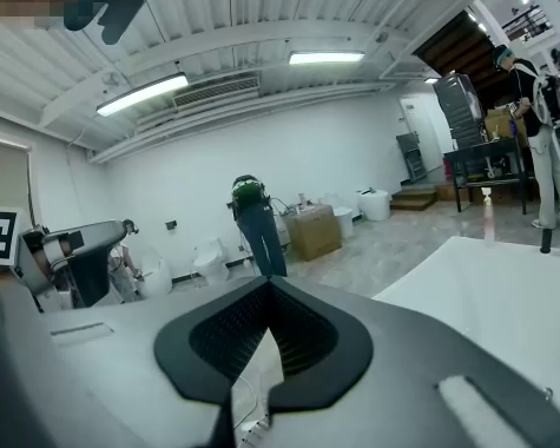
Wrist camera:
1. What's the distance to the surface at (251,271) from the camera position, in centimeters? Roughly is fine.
Around 272 cm.
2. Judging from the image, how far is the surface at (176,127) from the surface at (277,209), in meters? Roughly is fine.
Around 2.14 m.
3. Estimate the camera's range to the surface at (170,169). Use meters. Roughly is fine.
Around 2.66 m.
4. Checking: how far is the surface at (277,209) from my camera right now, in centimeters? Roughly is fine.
Around 307 cm.
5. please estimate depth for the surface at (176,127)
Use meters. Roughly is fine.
Around 2.23 m.
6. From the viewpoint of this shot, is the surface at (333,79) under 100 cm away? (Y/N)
N.
